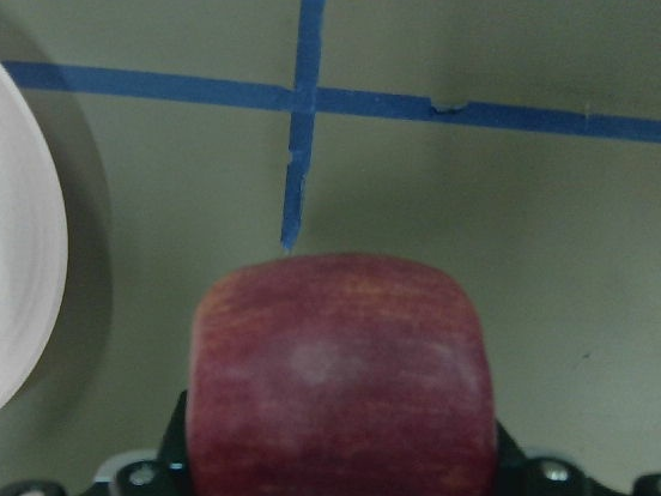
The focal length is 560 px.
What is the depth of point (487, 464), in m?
0.119
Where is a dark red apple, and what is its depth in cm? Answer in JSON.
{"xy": [343, 427], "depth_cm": 12.0}
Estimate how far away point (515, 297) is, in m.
0.261
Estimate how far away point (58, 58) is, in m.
0.215
